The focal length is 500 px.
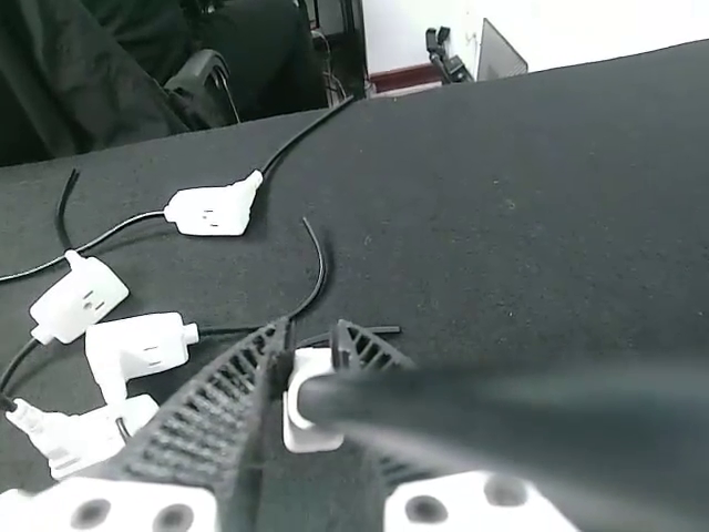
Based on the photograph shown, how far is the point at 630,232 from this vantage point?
28.8 cm

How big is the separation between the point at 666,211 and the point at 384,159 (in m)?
0.180

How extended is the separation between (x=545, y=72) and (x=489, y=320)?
0.241 meters

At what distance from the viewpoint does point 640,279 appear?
0.267 meters

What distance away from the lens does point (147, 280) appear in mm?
327

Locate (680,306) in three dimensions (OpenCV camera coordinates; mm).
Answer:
(166, 24, 253)

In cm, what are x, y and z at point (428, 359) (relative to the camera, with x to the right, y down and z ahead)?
(4.1, 5.2, 25.8)

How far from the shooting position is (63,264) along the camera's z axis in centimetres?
35.2

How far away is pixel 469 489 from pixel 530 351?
0.190 metres

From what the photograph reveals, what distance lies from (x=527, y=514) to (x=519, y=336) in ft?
0.643

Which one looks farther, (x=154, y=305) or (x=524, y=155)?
(x=524, y=155)

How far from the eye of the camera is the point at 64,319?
0.295 metres

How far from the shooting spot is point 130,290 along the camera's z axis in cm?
32.4

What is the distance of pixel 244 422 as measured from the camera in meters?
0.091

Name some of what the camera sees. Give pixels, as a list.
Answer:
- thick black cord (499, 406)

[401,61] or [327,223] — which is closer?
[327,223]

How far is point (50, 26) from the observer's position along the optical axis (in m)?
0.454

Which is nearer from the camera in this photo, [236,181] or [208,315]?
[208,315]
